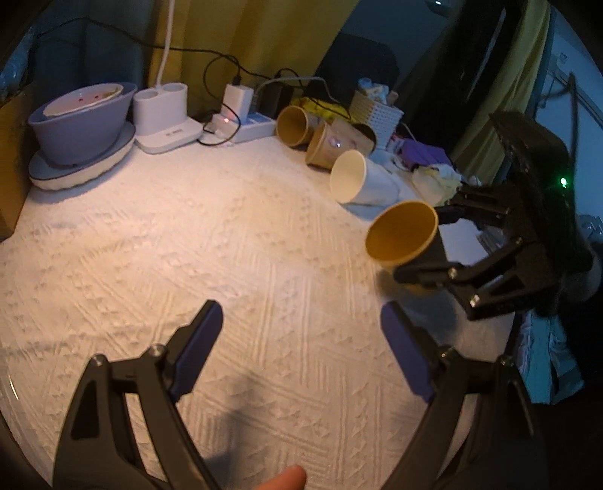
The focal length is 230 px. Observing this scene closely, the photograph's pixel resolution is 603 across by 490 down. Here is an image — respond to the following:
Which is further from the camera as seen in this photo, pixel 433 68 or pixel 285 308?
pixel 433 68

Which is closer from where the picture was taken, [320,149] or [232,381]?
[232,381]

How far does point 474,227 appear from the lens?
0.426m

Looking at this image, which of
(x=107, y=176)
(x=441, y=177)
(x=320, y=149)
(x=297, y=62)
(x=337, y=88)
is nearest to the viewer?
(x=107, y=176)

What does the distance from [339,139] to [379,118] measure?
0.738 feet

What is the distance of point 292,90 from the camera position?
352mm

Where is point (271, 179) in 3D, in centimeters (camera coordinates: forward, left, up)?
(29.0, 3.8, 8.4)

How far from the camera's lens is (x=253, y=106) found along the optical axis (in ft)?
1.178

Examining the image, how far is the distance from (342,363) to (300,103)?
0.468m

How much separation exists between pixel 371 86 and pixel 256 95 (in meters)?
0.270

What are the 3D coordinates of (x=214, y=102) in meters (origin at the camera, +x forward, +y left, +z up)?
(0.319, 0.147, 0.242)

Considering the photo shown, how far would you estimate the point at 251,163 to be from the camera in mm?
302

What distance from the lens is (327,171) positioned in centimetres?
35.5

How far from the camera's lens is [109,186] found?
0.190m

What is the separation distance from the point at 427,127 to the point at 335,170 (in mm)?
982

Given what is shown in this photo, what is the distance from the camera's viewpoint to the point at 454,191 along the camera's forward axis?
38.0 cm

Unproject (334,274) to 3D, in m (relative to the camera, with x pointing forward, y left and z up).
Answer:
(0.219, -0.033, -0.029)

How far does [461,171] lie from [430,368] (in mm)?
1219

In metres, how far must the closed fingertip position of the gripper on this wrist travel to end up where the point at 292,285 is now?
0.065

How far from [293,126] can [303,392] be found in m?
0.380

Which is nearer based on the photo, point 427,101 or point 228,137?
point 228,137

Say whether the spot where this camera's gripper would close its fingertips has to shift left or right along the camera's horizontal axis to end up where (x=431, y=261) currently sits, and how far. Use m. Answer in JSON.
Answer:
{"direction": "right", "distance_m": 0.100}

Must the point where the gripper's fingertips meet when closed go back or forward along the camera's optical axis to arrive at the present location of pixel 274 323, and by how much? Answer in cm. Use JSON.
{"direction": "forward", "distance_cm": 3.7}

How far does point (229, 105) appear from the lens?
0.312 meters

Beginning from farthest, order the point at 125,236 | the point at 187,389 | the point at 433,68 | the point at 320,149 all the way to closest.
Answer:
the point at 433,68
the point at 320,149
the point at 125,236
the point at 187,389

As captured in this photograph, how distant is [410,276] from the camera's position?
0.162m

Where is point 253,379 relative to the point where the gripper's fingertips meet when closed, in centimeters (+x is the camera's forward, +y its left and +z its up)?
(0.3, 3.1, -5.5)
